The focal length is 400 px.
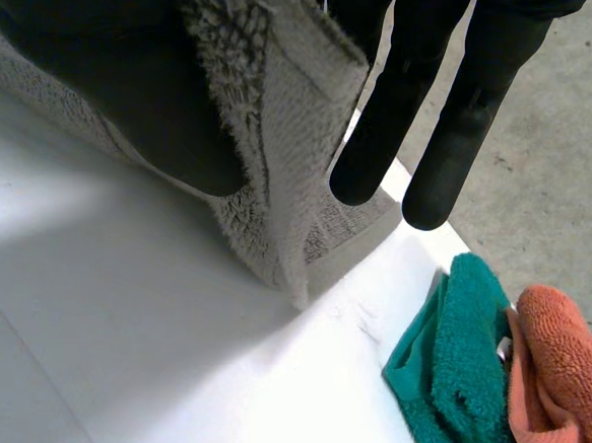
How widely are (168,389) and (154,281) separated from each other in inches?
1.59

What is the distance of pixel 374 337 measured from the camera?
24.4 centimetres

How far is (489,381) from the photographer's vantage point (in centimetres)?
20.0

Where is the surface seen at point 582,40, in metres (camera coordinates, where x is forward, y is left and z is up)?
(0.461, -0.339, 0.215)

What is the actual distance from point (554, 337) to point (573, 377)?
33 mm

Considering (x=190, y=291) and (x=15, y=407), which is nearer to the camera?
(x=15, y=407)

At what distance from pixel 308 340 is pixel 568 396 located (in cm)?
12.3

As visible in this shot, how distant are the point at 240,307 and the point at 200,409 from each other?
0.155 ft

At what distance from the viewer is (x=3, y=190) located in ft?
0.45

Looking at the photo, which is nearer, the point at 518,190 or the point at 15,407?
the point at 15,407

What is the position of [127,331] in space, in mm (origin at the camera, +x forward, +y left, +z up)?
(136, 57, -38)

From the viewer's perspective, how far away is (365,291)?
0.27 m

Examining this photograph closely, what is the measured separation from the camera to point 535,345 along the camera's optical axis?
0.742 ft

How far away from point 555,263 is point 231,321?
0.54 meters

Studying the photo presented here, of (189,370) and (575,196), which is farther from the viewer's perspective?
(575,196)

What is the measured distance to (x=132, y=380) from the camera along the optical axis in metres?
0.13

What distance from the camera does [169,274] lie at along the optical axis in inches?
6.31

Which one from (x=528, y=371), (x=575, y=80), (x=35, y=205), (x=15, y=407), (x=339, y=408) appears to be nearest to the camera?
(x=15, y=407)

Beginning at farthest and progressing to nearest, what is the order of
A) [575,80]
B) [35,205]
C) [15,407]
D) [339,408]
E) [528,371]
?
[575,80]
[528,371]
[339,408]
[35,205]
[15,407]

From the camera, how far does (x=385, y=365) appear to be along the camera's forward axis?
23.2 cm

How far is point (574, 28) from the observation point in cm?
46.1

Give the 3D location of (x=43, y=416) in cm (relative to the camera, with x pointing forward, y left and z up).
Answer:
(10.8, 6.8, -5.2)
